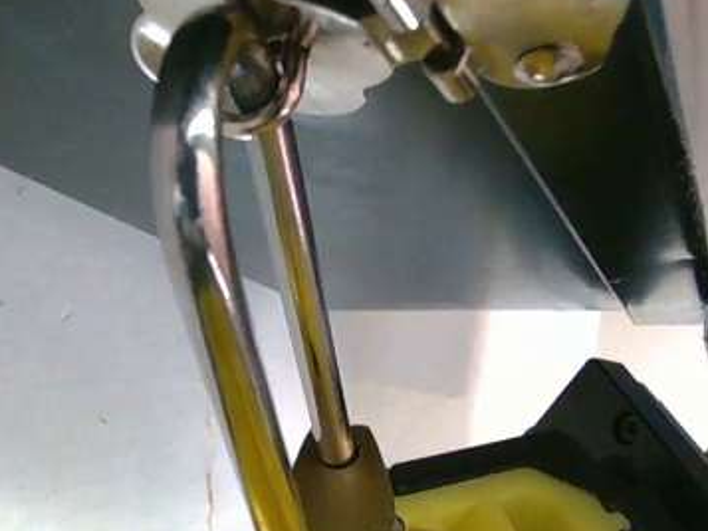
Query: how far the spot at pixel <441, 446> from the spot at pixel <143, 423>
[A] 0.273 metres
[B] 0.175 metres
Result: B
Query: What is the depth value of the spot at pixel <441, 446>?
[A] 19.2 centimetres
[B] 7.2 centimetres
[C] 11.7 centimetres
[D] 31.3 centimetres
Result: D
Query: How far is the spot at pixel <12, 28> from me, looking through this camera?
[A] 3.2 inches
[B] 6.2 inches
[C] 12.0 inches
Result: A
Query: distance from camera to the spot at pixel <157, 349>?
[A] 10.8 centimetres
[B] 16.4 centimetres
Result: B
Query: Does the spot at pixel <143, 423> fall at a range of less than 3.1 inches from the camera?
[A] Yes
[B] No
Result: B
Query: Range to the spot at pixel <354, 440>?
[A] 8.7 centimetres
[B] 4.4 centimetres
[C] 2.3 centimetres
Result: A
